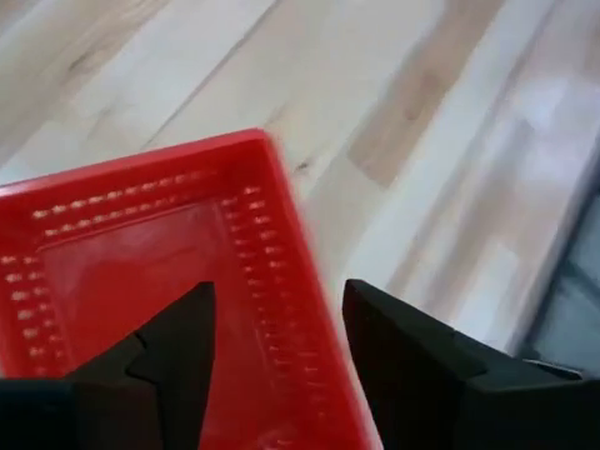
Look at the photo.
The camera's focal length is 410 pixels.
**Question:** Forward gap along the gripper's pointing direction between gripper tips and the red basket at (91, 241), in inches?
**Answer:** 3.4 in.

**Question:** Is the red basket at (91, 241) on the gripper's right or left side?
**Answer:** Hmm, left.

